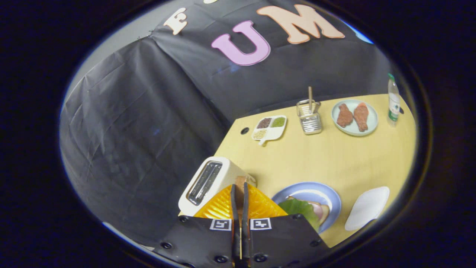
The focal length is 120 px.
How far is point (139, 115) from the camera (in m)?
0.571
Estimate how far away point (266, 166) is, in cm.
43.1
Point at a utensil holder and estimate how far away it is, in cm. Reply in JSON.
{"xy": [309, 117], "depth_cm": 36.2}
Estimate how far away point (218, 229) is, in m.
0.056
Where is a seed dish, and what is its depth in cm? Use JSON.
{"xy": [269, 128], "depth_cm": 55.0}
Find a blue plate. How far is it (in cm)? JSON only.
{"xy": [327, 195], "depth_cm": 21.9}
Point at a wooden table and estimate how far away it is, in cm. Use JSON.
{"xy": [327, 160], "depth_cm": 30.8}
